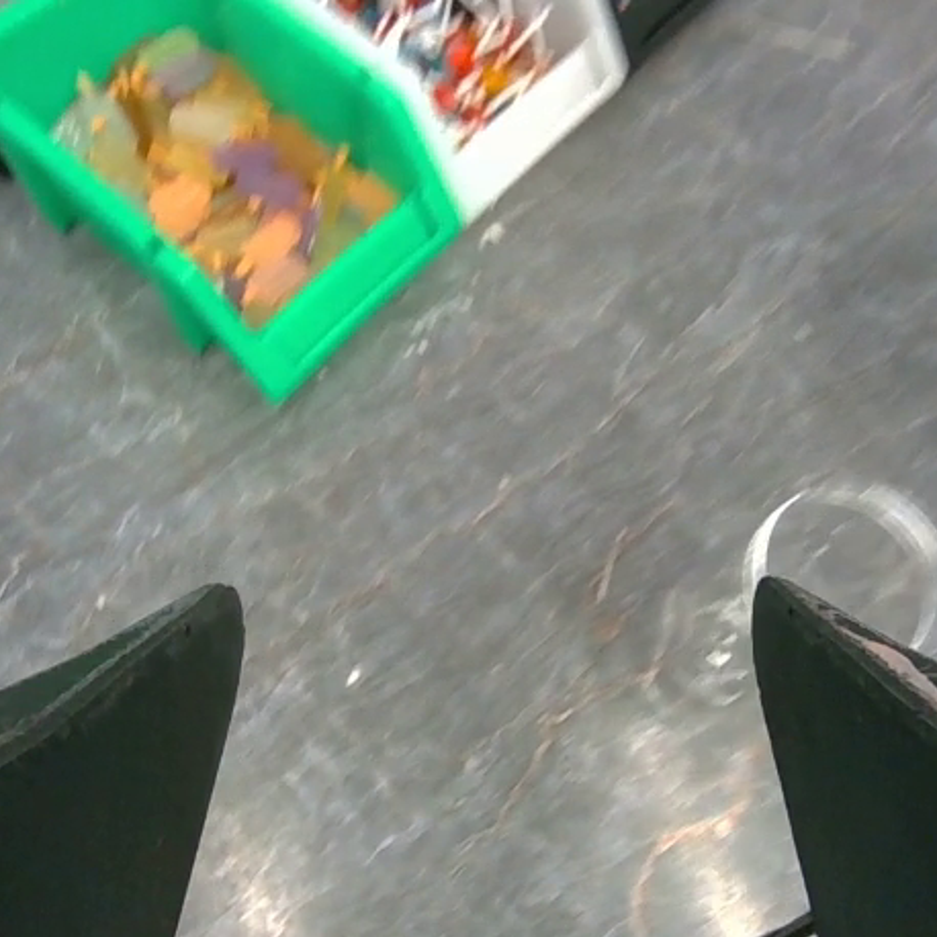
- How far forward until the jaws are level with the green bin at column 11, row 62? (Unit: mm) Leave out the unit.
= 281
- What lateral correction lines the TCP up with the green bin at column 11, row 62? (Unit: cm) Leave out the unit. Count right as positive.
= -19.6
